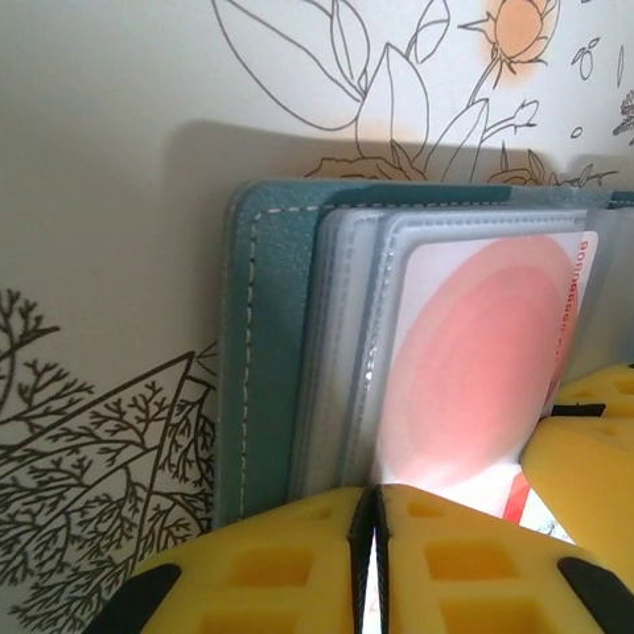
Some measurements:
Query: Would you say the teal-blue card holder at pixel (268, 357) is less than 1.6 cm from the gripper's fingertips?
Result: nope
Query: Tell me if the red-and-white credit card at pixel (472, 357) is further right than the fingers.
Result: yep
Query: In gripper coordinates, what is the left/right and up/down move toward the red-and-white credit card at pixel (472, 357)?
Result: 19 mm right and 24 mm up
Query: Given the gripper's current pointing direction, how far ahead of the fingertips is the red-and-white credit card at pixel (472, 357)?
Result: 13 mm
